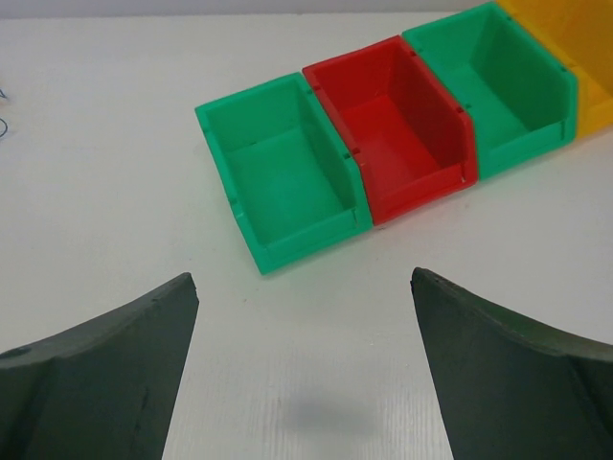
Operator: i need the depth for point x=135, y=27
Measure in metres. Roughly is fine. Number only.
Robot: 0.57
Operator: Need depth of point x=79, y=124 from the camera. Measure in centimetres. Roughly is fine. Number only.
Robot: 49
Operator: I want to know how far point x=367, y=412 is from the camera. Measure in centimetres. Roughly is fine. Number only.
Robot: 32
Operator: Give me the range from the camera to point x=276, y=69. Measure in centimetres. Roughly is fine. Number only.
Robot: 51
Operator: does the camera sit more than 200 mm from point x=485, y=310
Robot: No.
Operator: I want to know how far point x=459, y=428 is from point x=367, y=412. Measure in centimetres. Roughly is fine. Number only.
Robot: 24
